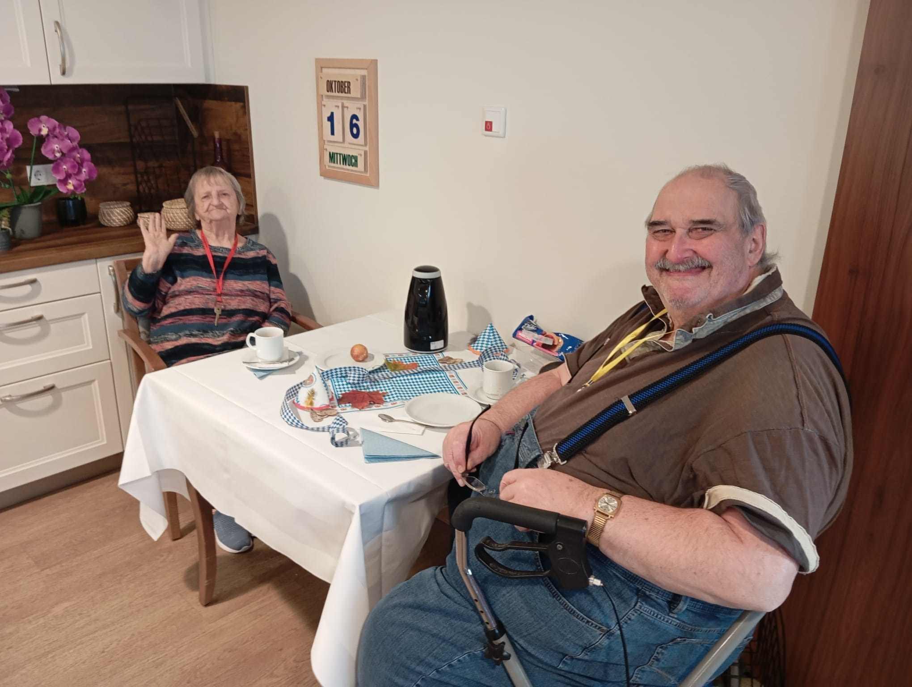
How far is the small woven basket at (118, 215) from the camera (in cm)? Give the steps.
Edge pixels: (97, 214), (135, 214)
True size: about 14.4 cm
Size in pixels = 135 - 97 = 38 px
Focal length: about 720 px
Depth = focal length * true size / size in pixels = 720 * 14.4 / 38 = 272.8 cm
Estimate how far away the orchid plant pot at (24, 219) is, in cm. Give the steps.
Edge pixels: (26, 204), (26, 240)
True size: about 12.4 cm
Size in pixels = 240 - 204 = 36 px
Depth = focal length * true size / size in pixels = 720 * 12.4 / 36 = 248.0 cm
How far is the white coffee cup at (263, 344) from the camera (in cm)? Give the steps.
Edge pixels: (245, 342), (284, 342)
True size: about 10.0 cm
Size in pixels = 284 - 245 = 39 px
Depth = focal length * true size / size in pixels = 720 * 10.0 / 39 = 184.6 cm
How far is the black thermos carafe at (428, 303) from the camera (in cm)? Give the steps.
Edge pixels: (426, 265), (426, 352)
True size: about 24.7 cm
Size in pixels = 352 - 265 = 87 px
Depth = focal length * true size / size in pixels = 720 * 24.7 / 87 = 204.4 cm
